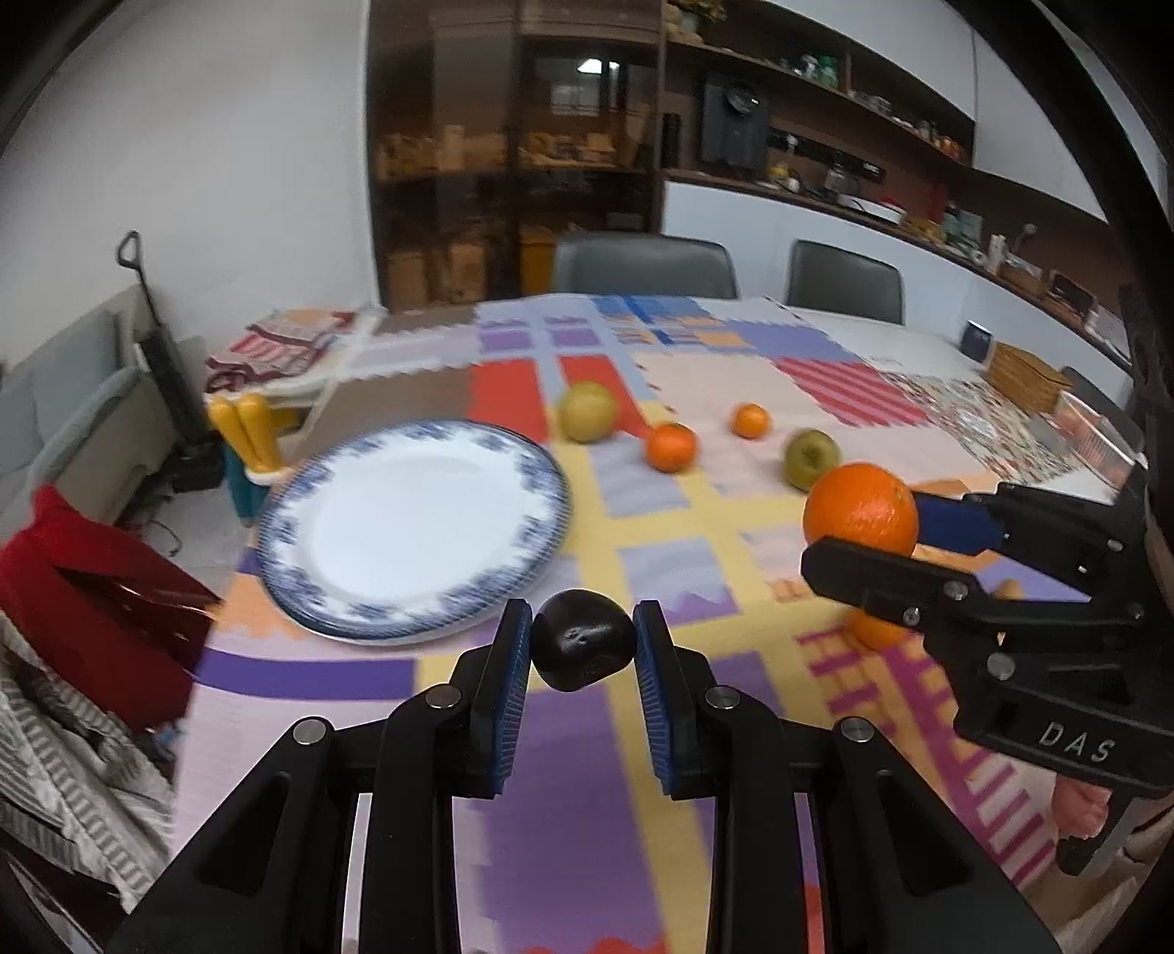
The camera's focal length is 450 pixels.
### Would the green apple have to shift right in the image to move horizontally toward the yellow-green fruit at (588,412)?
no

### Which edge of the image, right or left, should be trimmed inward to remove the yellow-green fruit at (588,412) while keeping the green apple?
left

